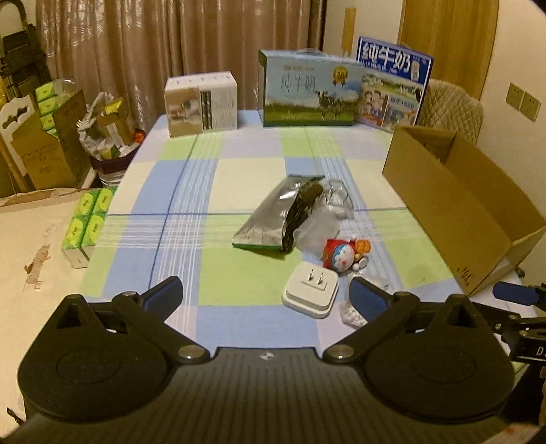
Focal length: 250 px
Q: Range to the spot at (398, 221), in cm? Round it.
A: 43cm
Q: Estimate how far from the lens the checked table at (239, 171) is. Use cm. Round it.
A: 51cm
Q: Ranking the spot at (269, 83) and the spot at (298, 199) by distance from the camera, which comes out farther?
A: The spot at (269, 83)
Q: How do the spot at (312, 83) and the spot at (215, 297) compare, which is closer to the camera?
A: The spot at (215, 297)
